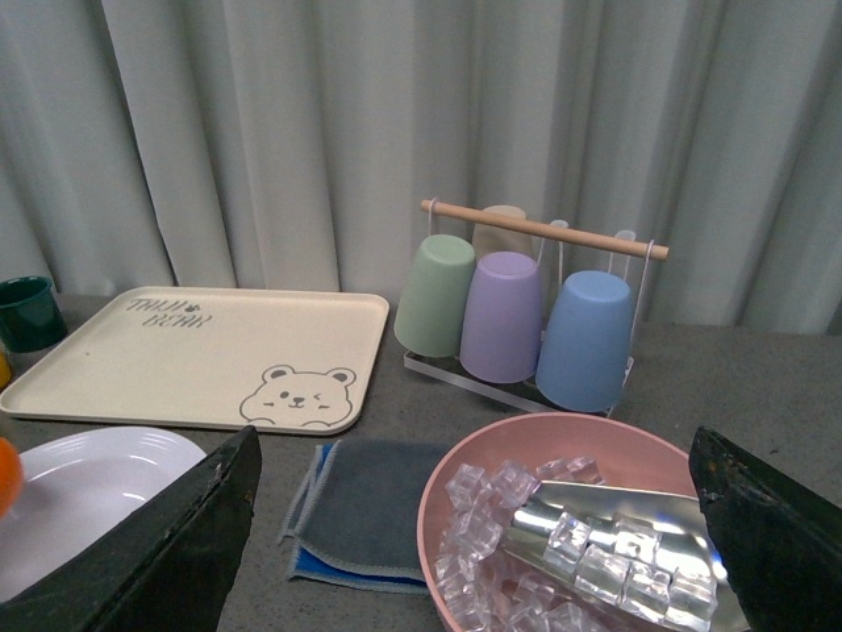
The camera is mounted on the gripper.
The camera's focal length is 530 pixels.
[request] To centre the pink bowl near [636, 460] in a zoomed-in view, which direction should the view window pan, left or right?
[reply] Right
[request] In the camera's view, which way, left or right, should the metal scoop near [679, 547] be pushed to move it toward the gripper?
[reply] Left
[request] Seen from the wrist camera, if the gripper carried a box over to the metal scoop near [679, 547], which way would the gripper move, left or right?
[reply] Right
